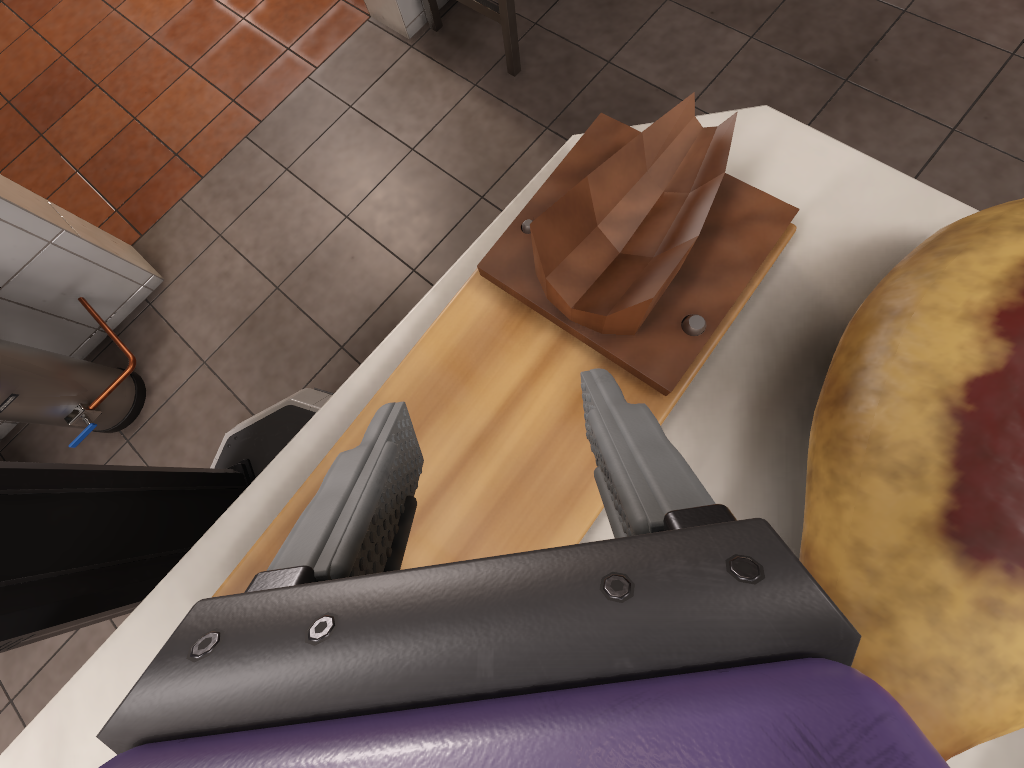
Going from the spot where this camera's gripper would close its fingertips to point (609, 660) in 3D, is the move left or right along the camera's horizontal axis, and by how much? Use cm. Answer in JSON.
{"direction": "right", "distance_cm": 1.7}

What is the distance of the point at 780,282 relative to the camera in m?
0.311

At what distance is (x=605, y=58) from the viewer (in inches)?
54.14

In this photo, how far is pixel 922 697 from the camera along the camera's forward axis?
0.588 ft

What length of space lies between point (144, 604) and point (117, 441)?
4.403 feet

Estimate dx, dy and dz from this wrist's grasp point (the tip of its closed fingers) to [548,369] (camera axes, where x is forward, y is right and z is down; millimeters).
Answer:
(133, 31, -23)

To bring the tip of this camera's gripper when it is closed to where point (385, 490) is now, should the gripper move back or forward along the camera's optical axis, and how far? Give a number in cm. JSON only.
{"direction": "back", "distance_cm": 3.6}

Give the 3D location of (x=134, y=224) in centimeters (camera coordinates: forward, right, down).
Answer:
(145.5, -137.6, -58.1)

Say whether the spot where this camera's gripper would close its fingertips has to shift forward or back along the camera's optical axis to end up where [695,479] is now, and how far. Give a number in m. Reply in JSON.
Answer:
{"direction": "back", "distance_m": 0.067}

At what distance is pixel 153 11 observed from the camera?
172.3 centimetres

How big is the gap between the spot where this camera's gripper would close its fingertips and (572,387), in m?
0.137

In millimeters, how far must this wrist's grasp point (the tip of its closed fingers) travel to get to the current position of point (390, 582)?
92

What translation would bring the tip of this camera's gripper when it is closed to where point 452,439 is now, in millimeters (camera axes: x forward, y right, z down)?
(130, -37, 26)

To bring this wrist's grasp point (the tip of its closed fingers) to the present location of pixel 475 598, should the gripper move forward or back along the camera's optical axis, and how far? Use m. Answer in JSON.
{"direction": "back", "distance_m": 0.094}

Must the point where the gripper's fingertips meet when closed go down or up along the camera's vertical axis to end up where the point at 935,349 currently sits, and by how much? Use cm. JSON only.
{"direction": "up", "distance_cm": 3.1}

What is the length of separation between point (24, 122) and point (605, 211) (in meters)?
2.683

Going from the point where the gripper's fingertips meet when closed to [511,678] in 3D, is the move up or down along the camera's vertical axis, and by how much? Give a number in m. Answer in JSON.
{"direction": "down", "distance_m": 0.022}

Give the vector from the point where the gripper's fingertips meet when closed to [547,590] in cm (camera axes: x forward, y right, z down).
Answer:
(-9.5, 1.0, 1.7)

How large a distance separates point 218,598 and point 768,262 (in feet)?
1.120

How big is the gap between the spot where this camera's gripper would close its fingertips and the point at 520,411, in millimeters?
129
